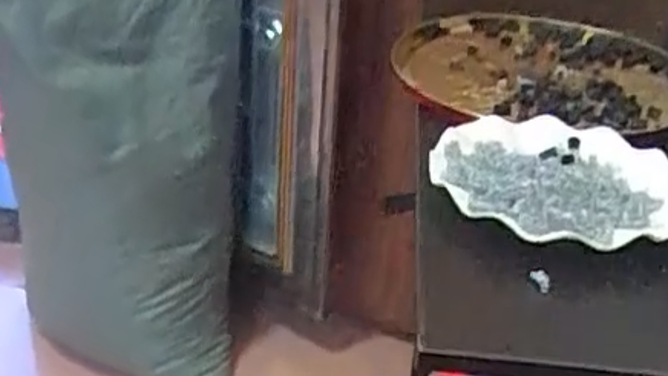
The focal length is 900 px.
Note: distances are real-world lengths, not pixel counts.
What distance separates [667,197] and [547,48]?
0.325 metres

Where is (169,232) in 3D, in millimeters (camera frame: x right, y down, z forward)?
(-259, 70, 1419)

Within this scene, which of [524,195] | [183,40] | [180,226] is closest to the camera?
[524,195]

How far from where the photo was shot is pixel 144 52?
1.244 metres

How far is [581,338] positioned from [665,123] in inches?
10.46

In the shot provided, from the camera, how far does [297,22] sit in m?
1.390

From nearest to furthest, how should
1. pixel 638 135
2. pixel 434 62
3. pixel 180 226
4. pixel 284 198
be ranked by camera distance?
pixel 638 135 → pixel 434 62 → pixel 180 226 → pixel 284 198

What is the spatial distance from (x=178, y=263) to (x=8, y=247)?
19.67 inches

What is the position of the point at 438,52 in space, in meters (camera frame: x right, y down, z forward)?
(0.108, -0.139, 0.928)

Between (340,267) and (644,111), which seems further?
(340,267)

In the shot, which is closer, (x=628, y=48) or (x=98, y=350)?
(x=628, y=48)

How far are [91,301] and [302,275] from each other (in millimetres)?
384

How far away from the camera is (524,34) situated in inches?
39.61

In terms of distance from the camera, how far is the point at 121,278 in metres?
1.379

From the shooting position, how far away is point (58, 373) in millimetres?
1654

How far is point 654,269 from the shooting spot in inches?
24.02

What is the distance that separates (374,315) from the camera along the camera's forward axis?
1648 mm

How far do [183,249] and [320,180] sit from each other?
260 mm

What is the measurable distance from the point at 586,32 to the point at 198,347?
0.884 metres

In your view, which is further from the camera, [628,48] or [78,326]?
[78,326]

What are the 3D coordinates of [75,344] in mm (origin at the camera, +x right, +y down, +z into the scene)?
(-440, 266, 1544)

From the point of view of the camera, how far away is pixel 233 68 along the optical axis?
1306mm

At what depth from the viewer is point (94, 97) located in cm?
125.6
